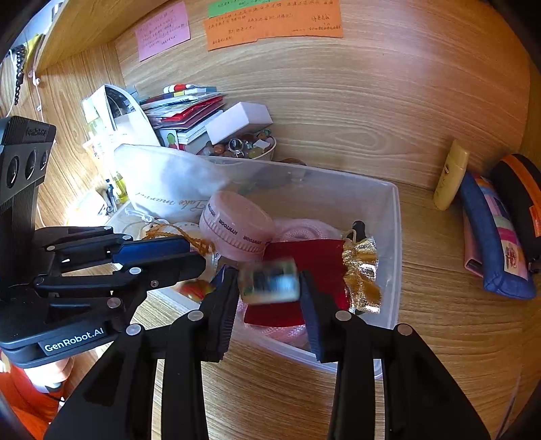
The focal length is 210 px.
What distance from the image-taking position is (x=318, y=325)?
74 millimetres

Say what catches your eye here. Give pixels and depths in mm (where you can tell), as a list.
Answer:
- clear bin (389, 217)
- red pouch (304, 257): 150 mm
- small block (269, 283): 108 mm

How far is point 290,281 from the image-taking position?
10.7 centimetres

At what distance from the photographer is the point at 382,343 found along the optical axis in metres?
0.06

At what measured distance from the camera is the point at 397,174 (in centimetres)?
27.6

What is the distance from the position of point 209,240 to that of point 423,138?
0.31 metres

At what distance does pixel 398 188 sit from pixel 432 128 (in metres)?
0.11

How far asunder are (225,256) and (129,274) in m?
0.08

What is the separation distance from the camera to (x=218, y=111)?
0.29 meters

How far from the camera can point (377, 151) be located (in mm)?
268

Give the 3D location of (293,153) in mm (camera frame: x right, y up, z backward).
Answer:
(44, 118, -328)

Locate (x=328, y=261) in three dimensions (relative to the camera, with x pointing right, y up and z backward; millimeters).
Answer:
(42, -24, -137)

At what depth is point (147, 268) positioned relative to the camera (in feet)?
0.33

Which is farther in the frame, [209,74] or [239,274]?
[209,74]

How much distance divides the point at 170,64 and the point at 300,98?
25.7 centimetres

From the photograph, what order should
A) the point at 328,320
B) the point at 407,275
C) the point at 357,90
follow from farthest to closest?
1. the point at 357,90
2. the point at 407,275
3. the point at 328,320

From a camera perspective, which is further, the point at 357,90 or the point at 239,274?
the point at 357,90

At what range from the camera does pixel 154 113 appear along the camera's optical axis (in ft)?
0.76
